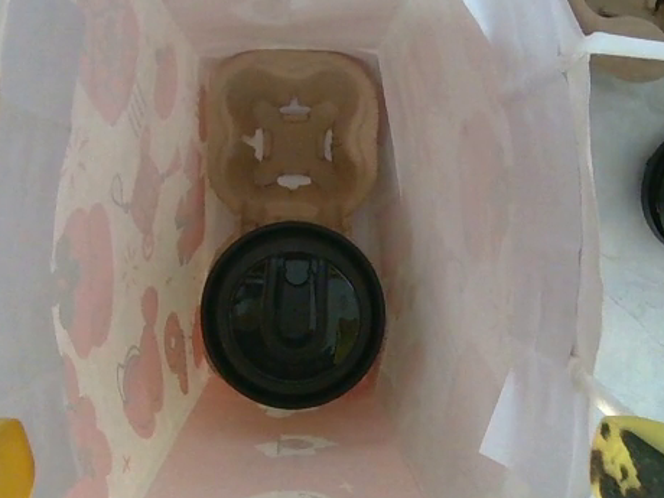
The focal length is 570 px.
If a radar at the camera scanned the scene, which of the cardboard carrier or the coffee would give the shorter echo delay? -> the coffee
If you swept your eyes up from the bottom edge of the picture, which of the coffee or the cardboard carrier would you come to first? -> the coffee
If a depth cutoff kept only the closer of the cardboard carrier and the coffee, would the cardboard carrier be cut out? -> yes
